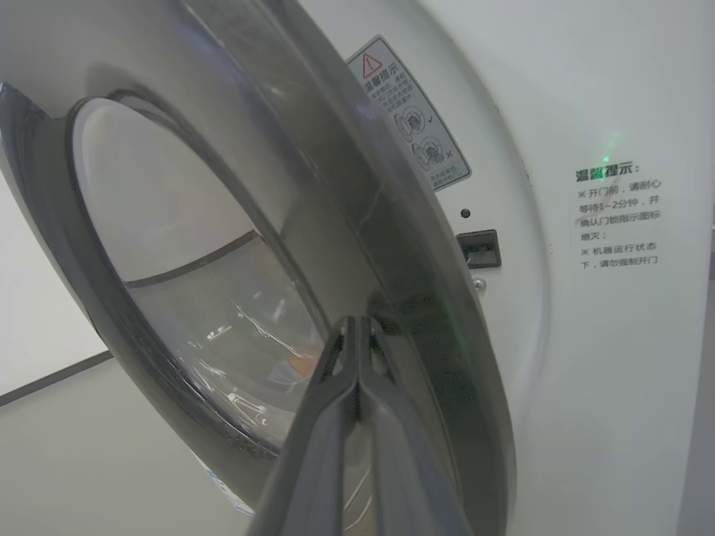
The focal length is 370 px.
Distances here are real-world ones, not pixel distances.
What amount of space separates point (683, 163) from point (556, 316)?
7.4cm

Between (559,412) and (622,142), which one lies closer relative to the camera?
(622,142)

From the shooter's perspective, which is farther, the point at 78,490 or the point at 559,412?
the point at 78,490

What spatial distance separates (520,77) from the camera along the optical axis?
13.2 cm

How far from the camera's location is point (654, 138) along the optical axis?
12.2 centimetres

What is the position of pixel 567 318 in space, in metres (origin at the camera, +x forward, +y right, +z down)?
(0.162, 0.093, 0.022)

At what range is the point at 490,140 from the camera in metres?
0.149

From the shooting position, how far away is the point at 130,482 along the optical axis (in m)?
0.755

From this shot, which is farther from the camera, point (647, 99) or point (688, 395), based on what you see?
point (688, 395)

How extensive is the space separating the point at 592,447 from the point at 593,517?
5.7cm

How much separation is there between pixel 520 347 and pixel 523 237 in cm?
6.3

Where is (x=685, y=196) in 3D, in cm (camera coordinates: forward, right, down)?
(12.5, 11.3, -2.5)

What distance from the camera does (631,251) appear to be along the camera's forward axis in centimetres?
14.0

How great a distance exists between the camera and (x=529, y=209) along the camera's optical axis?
5.95 inches

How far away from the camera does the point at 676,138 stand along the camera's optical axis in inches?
4.69

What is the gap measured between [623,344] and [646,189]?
67 mm

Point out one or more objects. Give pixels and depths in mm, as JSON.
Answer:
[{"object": "warning sticker", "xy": [409, 112], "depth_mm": 166}]

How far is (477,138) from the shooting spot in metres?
0.153
